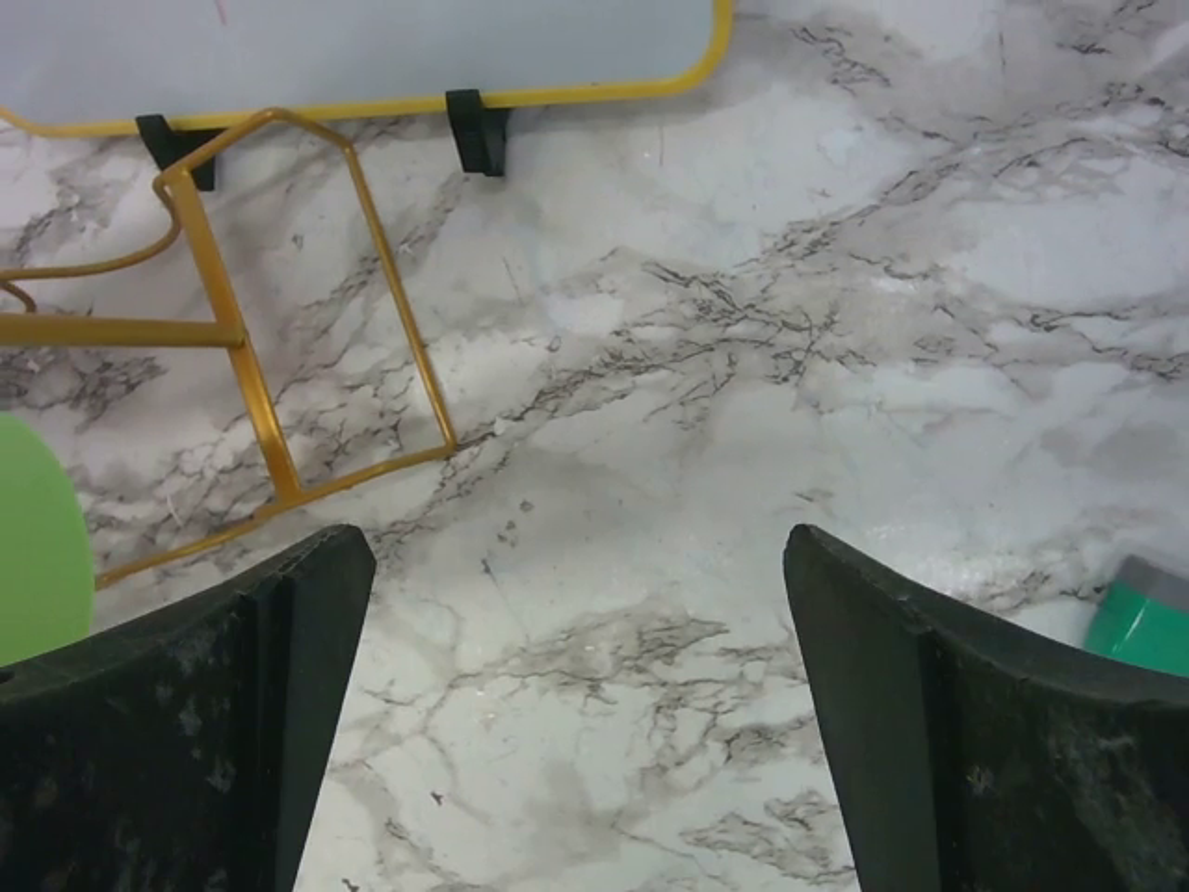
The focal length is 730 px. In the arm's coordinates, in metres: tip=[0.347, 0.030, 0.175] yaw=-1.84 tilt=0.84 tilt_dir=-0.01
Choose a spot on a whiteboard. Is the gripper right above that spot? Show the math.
Whiteboard: at (88, 65)
Going straight down, the gripper lands at: (695, 473)
Error right in the image ~ -0.248 m
Error up in the image ~ 0.176 m
Image right, in the arm's axes = (cos(yaw), sin(yaw)) = (cos(-1.84), sin(-1.84)) = (-0.266, -0.964)
Image up, in the arm's axes = (-sin(yaw), cos(yaw)) = (0.964, -0.266)
Move = error right * image right + error up * image up = -0.248 * (-0.266, -0.964) + 0.176 * (0.964, -0.266) = (0.236, 0.192) m
Target = tip + move = (0.347, 0.030) + (0.236, 0.192) = (0.583, 0.222) m
Distance to move = sqrt(0.236**2 + 0.192**2) = 0.304 m
Lined up (within 0.02 m)? 0.304 >= 0.02, so no
